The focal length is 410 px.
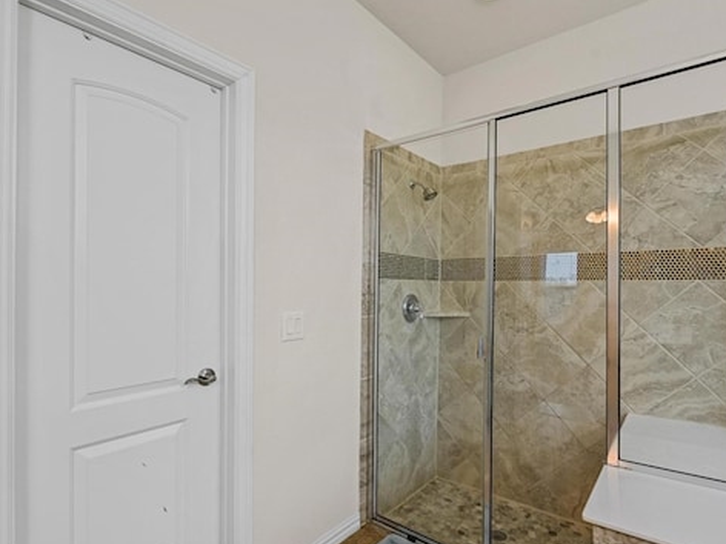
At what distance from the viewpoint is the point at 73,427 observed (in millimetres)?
1209

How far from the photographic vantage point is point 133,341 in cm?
134

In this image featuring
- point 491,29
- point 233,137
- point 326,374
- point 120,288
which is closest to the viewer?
point 120,288

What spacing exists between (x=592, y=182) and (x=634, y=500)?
1.30 metres

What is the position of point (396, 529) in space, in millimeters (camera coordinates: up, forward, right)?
(-1307, 2030, 171)

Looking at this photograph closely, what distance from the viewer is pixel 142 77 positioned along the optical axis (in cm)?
139

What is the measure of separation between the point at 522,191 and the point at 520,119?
0.34m

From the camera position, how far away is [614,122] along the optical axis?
5.16 ft

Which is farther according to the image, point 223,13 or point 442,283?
point 442,283

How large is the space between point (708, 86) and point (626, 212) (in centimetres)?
80

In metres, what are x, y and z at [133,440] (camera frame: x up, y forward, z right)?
(-0.55, 1.34, -0.74)

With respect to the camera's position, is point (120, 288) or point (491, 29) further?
point (491, 29)

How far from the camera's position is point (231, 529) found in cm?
151

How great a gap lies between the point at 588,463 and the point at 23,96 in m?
2.61

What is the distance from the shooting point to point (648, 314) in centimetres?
166

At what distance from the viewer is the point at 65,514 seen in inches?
46.8

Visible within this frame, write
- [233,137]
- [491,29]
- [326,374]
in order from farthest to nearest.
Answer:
[491,29] → [326,374] → [233,137]

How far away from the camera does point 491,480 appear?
193cm

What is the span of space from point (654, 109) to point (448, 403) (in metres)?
1.66

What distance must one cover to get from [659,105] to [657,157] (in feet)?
0.89

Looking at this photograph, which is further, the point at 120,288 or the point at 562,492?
the point at 562,492

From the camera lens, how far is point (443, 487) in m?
2.16

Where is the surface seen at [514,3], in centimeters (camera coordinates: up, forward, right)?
(134, 211, 76)
